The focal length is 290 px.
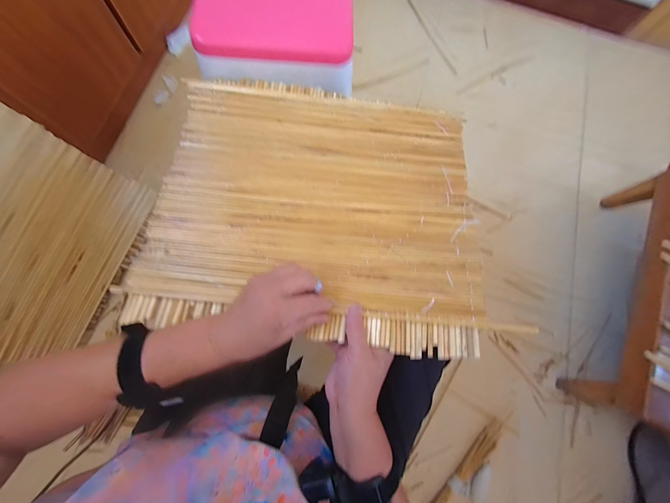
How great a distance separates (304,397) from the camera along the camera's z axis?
1.675 feet

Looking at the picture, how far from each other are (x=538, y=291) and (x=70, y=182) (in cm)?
125.0

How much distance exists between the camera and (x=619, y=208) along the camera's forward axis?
87.3 cm

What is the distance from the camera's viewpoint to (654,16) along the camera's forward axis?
3.417ft

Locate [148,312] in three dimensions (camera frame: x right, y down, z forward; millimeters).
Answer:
(-233, 77, 358)

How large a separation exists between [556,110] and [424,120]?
894mm

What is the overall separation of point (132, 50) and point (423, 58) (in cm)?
92.1

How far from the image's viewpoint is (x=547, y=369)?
0.814 meters

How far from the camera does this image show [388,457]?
306mm

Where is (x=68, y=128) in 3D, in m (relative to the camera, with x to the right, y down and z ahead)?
(-0.657, -0.304, 0.707)

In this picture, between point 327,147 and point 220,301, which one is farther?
point 327,147

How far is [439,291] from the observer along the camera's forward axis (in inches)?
13.48

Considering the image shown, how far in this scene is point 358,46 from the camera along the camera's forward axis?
1.005m

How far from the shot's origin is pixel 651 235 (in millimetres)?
728

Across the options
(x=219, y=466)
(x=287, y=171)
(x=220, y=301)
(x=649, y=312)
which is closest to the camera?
(x=219, y=466)

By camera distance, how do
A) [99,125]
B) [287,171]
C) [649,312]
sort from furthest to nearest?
[99,125] → [649,312] → [287,171]

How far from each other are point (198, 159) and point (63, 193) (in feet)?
1.315

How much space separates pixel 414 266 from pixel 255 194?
0.242 m

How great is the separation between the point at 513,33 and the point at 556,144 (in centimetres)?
44.9

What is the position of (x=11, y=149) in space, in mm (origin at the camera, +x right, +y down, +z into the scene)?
(-587, -184, 520)

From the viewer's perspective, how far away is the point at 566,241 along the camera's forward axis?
94.4 cm

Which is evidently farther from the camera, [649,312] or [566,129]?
[566,129]
